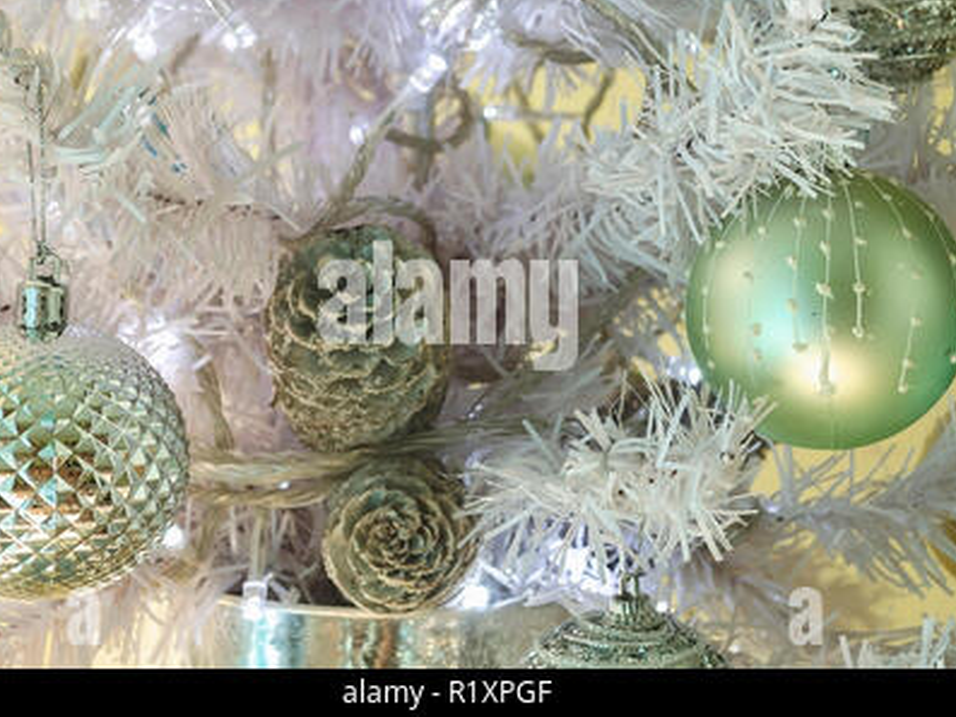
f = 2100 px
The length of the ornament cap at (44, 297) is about 1.9 centimetres.
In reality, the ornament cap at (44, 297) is 1.0 centimetres wide.
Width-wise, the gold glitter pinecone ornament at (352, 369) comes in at 4.1 centimetres.
